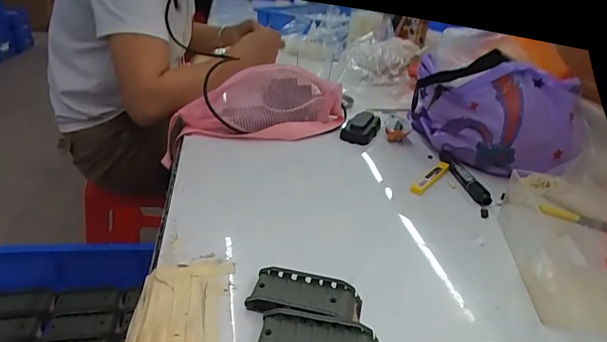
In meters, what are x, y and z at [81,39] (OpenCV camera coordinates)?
(-0.428, -0.253, 0.790)

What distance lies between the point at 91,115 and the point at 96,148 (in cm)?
7.9

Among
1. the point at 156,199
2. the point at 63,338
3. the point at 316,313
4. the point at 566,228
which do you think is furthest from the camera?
the point at 156,199

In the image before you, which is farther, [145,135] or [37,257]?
[145,135]

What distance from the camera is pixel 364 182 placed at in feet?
2.346

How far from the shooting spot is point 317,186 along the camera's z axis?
2.388 ft

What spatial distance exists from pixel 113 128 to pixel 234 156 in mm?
357

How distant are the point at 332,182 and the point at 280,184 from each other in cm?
9.2

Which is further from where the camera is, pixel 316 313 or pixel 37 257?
pixel 37 257

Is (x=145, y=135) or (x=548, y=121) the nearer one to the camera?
(x=548, y=121)

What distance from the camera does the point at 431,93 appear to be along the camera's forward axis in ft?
2.211

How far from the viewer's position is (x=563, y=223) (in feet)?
1.671

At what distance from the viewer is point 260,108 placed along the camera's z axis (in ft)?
2.374

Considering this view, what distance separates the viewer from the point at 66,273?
65.4 cm

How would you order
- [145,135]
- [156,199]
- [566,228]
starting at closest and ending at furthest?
[566,228] → [145,135] → [156,199]

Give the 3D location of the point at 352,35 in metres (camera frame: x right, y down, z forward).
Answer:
(0.151, -0.416, 1.259)

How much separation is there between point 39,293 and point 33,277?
0.034 m

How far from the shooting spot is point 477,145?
0.614 m

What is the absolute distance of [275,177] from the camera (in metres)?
0.710

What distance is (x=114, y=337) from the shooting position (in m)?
0.590

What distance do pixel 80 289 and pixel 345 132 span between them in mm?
492

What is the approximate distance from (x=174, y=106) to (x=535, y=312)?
726 mm

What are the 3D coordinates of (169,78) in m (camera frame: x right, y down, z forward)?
(-0.247, -0.170, 0.756)
